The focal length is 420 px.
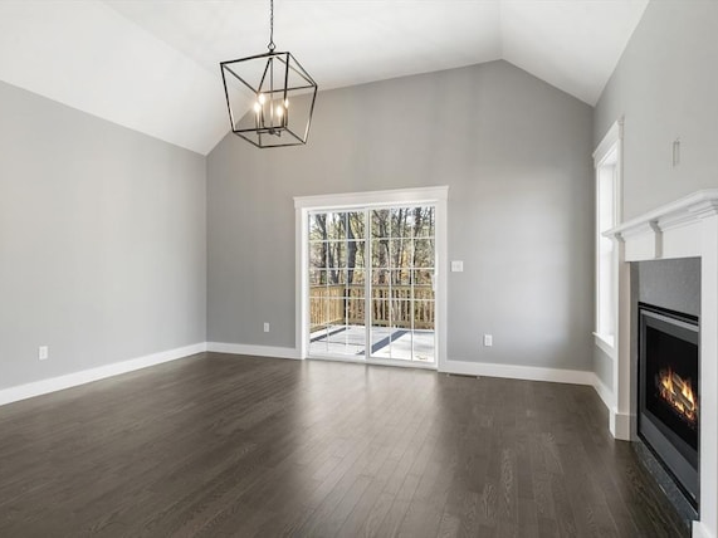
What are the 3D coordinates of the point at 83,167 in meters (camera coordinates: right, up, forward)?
(-3.03, 1.11, 4.62)

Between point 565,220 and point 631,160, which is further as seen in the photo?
point 565,220

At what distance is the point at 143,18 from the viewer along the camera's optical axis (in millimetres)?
4045

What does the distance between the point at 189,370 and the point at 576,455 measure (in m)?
4.27

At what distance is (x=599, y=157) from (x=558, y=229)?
0.83m

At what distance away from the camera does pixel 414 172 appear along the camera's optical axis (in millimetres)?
5254

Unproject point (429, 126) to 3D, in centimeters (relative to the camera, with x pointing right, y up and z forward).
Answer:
(86, 175, 519)

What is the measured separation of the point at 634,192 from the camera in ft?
10.1

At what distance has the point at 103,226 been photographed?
485cm

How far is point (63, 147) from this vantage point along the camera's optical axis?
4.41m

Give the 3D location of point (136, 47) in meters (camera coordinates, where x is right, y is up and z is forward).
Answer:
(-2.31, 2.31, 4.37)

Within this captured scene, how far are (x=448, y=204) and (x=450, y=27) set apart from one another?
186 centimetres

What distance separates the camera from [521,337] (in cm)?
480

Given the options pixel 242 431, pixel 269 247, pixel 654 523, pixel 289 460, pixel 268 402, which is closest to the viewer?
pixel 654 523

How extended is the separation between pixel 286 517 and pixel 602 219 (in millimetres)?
3964

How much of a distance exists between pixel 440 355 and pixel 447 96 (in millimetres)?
3131

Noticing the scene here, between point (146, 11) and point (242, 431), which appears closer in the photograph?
point (242, 431)

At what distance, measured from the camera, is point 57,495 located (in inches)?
91.0

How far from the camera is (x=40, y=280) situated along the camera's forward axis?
13.7ft

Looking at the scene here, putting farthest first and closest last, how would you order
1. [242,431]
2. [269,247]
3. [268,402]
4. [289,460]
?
[269,247] → [268,402] → [242,431] → [289,460]

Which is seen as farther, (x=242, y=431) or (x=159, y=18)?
(x=159, y=18)

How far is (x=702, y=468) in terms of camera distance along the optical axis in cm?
177

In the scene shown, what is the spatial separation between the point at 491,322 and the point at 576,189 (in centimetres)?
173
